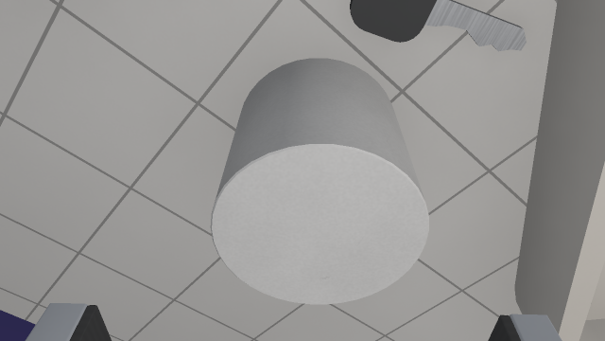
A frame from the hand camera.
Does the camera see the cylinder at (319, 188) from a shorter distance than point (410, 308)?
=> yes
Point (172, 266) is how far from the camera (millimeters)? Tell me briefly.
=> Roughly 180 mm from the viewpoint.
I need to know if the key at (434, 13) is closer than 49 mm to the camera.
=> no
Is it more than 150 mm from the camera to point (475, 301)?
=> yes
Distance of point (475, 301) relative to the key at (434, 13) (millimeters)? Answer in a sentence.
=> It comes to 134 mm.
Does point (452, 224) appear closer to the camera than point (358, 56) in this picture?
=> no
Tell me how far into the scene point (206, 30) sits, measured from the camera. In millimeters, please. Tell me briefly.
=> About 122 mm.
